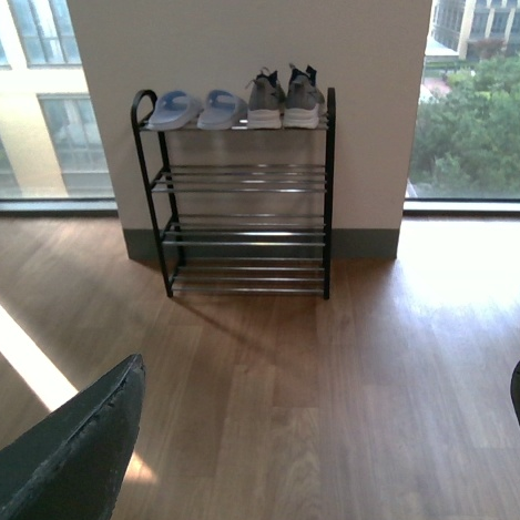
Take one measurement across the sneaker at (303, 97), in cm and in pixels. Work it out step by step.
Actual size ≈ 9.5 cm
Opposite edges: (287, 95), (324, 100)
Size in pixels = √((324 − 287)² + (100 − 95)²) = 37 px
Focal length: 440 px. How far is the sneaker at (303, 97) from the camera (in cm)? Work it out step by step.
Depth = focal length × actual size ÷ size in pixels = 440 × 9.5 ÷ 37 = 113.0 cm
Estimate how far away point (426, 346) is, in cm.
115.5
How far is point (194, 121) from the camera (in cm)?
118.1
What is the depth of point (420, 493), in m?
0.828
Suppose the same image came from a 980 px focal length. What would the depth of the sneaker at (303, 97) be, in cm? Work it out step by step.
Depth = focal length × actual size ÷ size in pixels = 980 × 9.5 ÷ 37 = 251.6 cm
